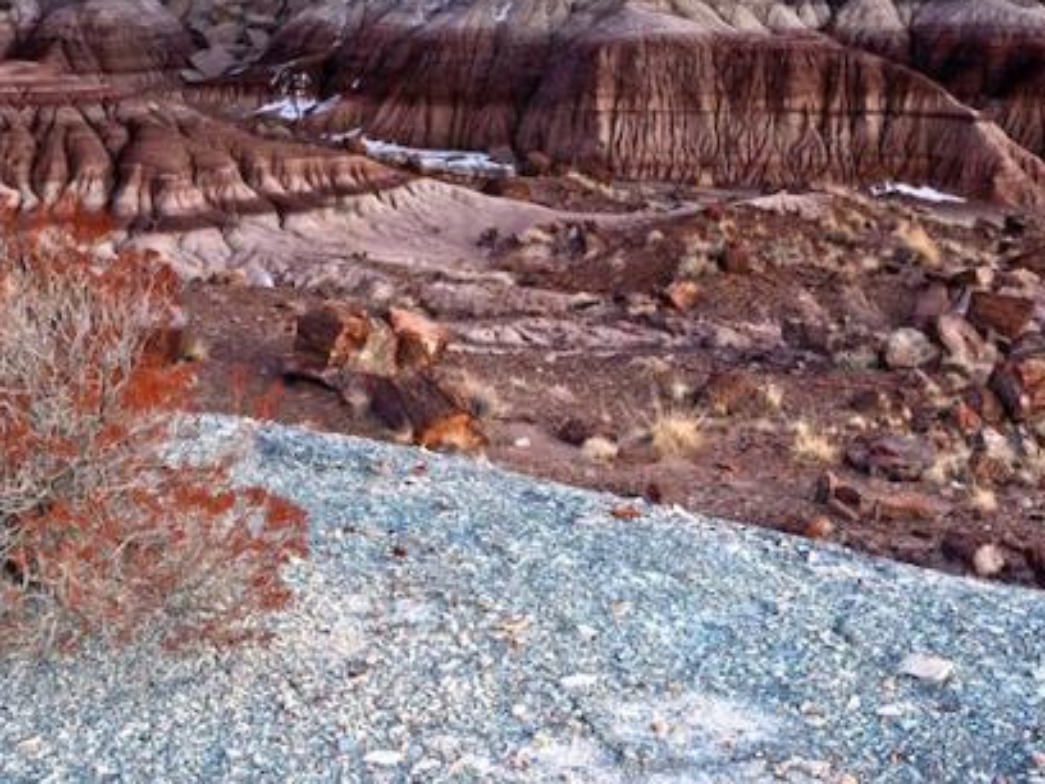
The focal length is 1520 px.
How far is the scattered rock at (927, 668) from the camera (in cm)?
794.1
